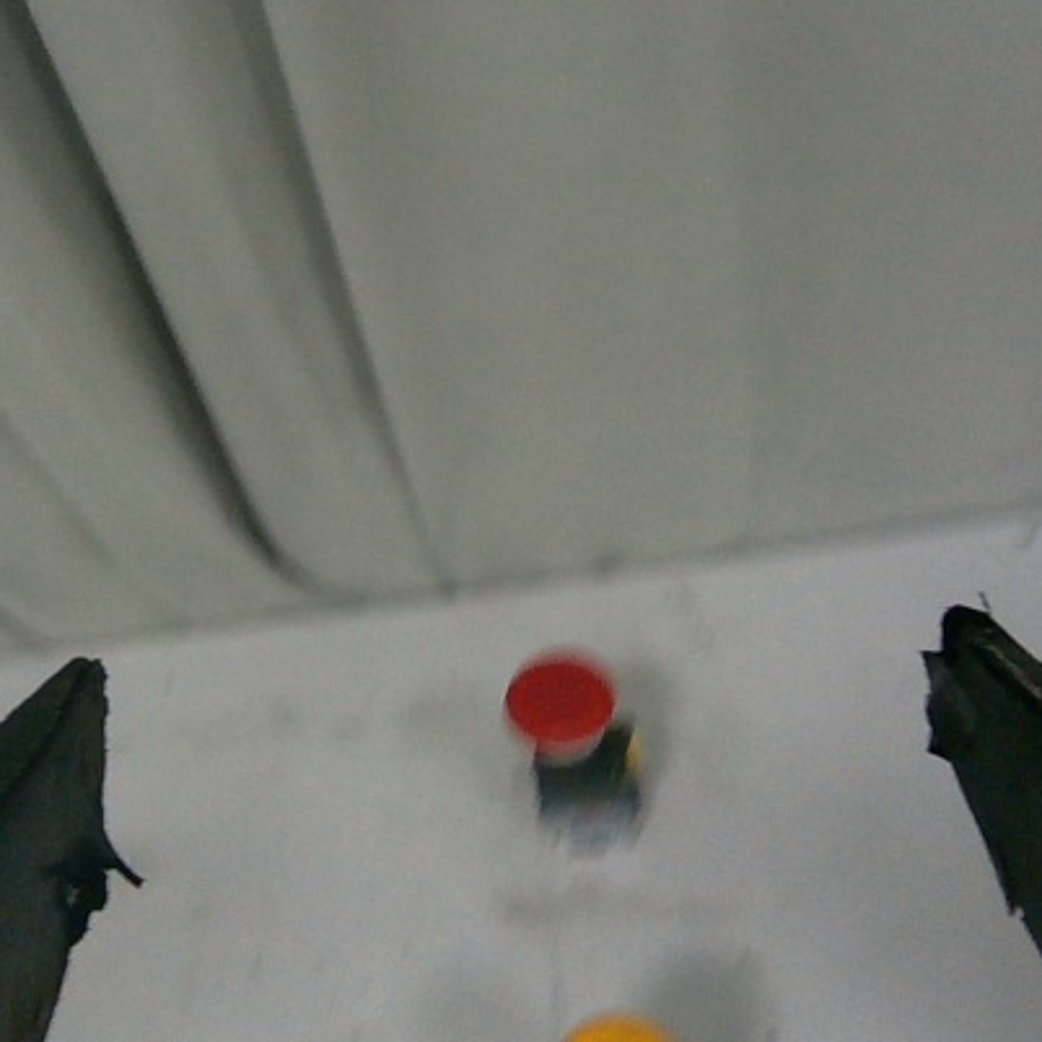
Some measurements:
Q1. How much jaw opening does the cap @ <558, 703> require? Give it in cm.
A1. 3.4 cm

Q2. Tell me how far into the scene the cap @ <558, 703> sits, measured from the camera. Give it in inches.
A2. 13.8 in

